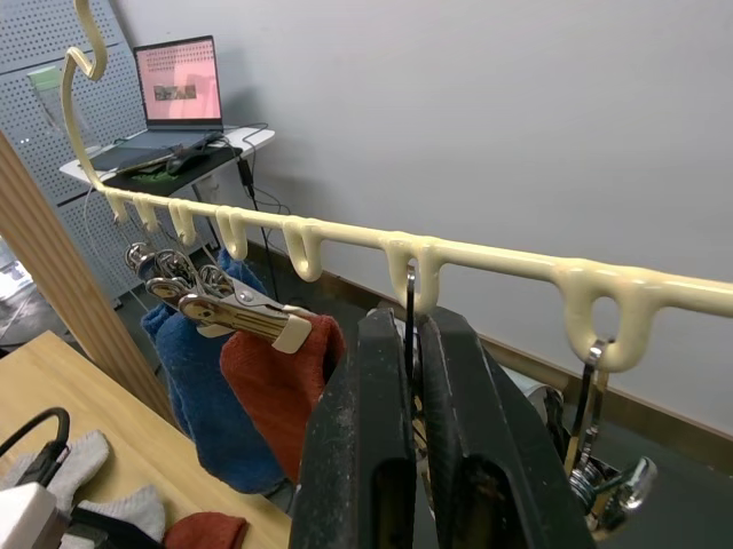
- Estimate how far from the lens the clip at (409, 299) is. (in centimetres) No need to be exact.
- I'd estimate 9 cm.
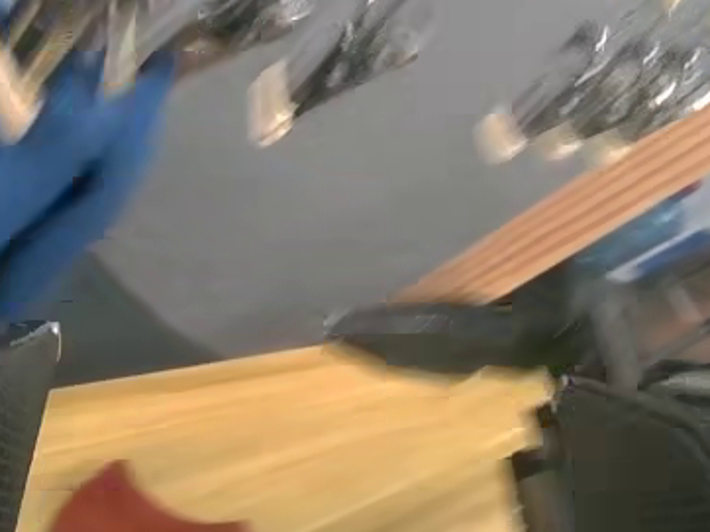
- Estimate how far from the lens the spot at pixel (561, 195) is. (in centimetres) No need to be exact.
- I'd estimate 61 cm.
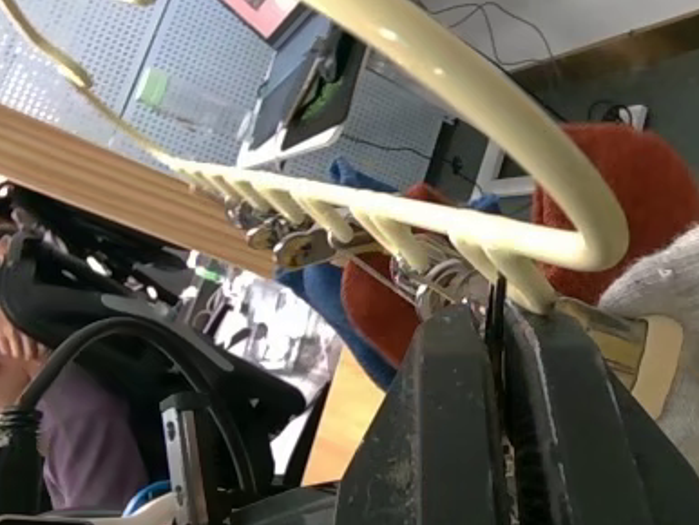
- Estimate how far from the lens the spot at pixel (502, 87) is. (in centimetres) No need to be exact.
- I'd estimate 7 cm.
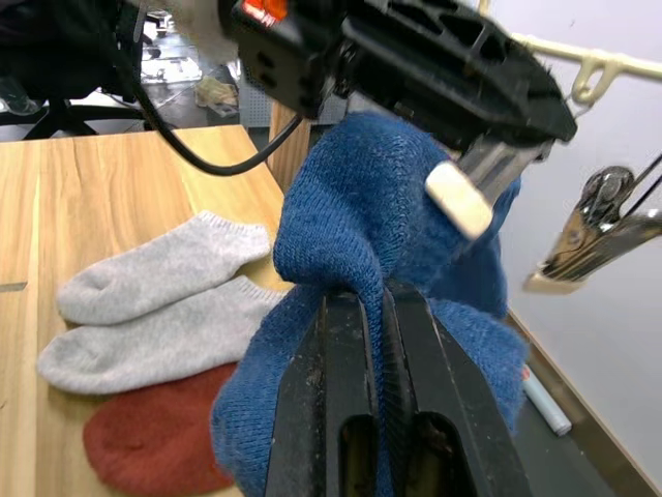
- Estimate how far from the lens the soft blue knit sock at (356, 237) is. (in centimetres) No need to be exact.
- I'd estimate 10 cm.
